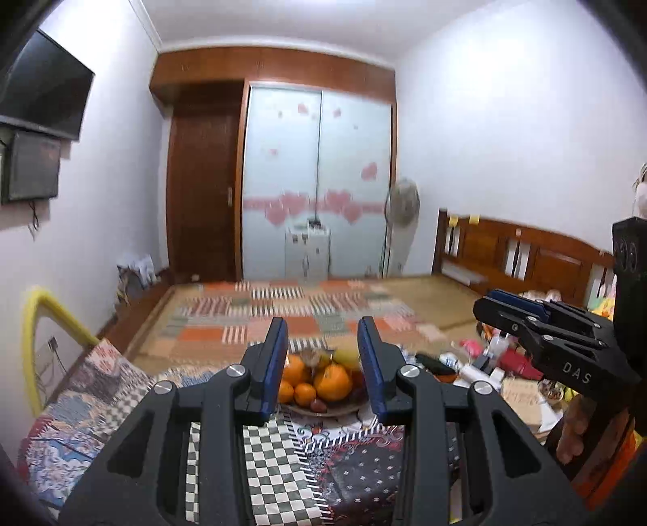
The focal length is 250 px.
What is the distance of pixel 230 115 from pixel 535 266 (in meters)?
3.140

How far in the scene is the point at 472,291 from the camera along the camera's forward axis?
1473mm

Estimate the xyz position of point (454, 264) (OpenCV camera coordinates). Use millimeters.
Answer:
(955, 20, 1655)

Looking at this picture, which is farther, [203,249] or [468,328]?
[203,249]

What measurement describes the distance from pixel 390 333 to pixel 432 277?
1004 millimetres

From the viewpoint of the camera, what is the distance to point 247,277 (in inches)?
89.58

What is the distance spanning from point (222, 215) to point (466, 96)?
2.651 metres

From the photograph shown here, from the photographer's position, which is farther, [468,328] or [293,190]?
[293,190]

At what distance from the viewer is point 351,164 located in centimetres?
228.1

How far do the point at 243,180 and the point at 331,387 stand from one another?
2100mm

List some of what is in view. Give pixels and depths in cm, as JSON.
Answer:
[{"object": "fruit plate", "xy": [324, 410], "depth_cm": 32.5}, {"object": "white walls", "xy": [506, 154], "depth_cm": 111.6}, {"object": "patterned cloth", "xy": [283, 453], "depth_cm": 25.9}, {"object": "wooden headboard", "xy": [522, 255], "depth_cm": 111.2}]

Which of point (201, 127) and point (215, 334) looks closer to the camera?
point (215, 334)

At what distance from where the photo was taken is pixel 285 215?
225.4 centimetres

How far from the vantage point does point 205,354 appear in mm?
750

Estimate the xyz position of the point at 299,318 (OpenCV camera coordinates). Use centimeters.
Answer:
(-11.0, 25.0, 108.1)

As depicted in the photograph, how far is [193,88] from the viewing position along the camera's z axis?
1.780 metres

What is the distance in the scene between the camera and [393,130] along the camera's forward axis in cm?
229.2

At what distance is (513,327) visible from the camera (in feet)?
0.412
